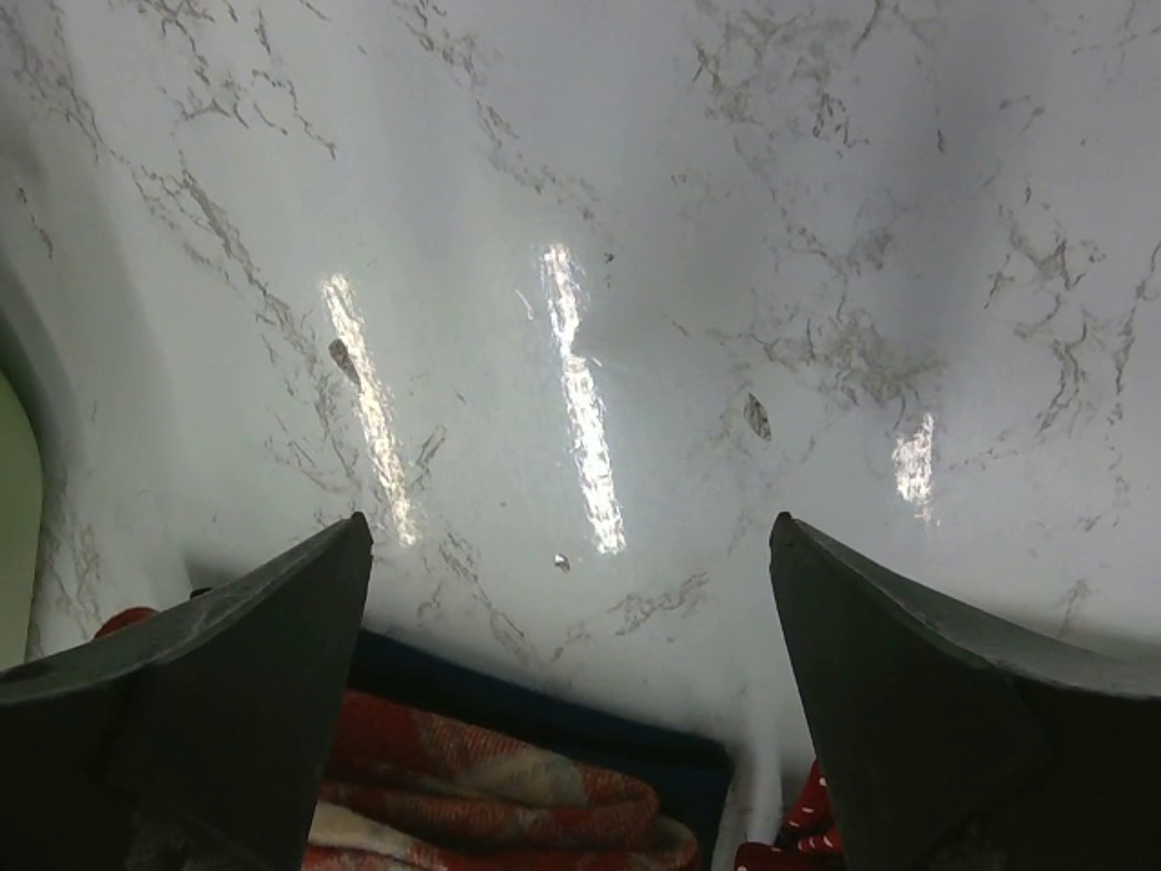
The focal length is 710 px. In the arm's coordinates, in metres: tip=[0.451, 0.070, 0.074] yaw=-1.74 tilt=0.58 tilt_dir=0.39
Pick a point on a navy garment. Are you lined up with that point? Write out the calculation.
Navy garment: at (686, 770)
Going straight down, the gripper lands at: (637, 435)
Offset right in the image ≈ 0.021 m
Offset up in the image ≈ -0.113 m
Image right, in the arm's axes = (cos(yaw), sin(yaw)) = (cos(-1.74), sin(-1.74)) = (-0.168, -0.986)
Image up, in the arm's axes = (-sin(yaw), cos(yaw)) = (0.986, -0.168)
Move = offset right * image right + offset up * image up = 0.021 * (-0.168, -0.986) + (-0.113) * (0.986, -0.168) = (-0.115, -0.002) m
Goal = tip + move = (0.451, 0.070) + (-0.115, -0.002) = (0.336, 0.068) m
Distance to move = sqrt((-0.115)^2 + (-0.002)^2) = 0.115 m
Lined up (within 0.02 m)? 0.115 >= 0.02, so no
